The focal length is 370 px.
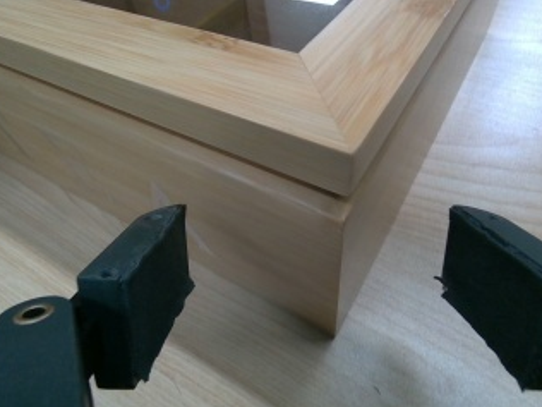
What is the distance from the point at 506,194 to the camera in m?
0.16

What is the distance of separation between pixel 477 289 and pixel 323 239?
1.45 inches

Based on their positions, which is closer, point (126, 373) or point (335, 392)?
point (126, 373)

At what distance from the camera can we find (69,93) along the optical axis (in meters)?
0.10

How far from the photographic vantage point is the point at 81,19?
0.387ft

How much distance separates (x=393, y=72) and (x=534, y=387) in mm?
66

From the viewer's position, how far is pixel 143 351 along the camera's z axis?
0.07 metres

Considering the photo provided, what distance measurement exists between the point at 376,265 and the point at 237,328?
0.06 metres

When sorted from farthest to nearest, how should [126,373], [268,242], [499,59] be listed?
[499,59], [268,242], [126,373]

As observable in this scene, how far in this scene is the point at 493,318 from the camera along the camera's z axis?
7.8 cm

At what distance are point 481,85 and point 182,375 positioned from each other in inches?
8.42

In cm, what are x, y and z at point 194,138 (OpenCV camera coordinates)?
(-1.9, -1.7, 9.6)

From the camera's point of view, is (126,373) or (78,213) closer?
(126,373)

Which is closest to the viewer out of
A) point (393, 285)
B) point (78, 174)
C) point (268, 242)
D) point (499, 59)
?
point (268, 242)

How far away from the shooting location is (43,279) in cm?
16.6

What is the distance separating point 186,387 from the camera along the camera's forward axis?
13.1 cm

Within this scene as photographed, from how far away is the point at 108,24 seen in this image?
10.8 centimetres

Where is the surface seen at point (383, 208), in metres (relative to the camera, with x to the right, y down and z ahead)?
(0.033, 0.002, 0.107)

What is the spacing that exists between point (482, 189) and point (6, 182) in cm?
24.3

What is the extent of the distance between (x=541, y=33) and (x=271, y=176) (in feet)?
0.81

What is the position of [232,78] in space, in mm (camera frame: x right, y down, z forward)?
(-9, -30, 91)

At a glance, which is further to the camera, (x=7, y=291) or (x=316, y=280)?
(x=7, y=291)

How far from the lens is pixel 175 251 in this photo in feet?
0.27
